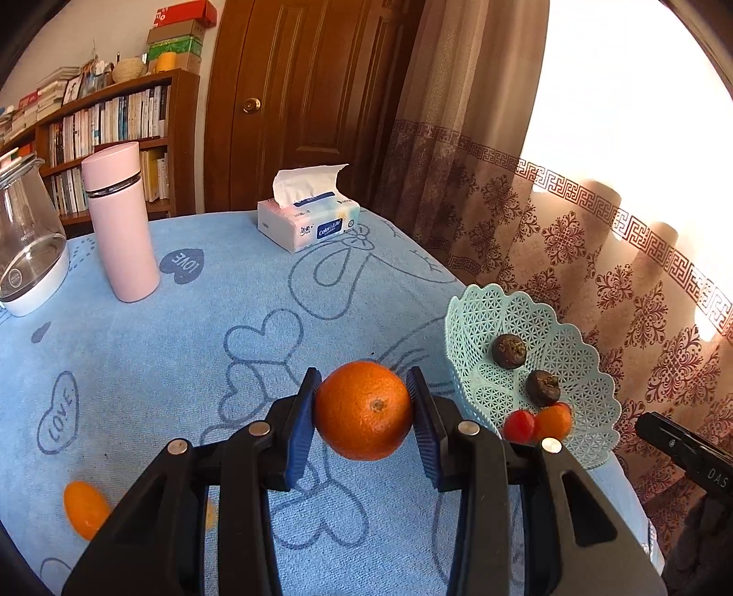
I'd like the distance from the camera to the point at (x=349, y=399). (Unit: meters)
0.093 m

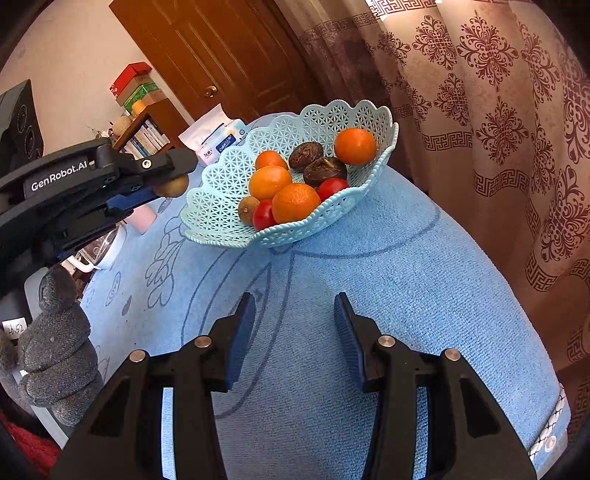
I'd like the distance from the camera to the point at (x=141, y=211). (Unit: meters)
0.428 m

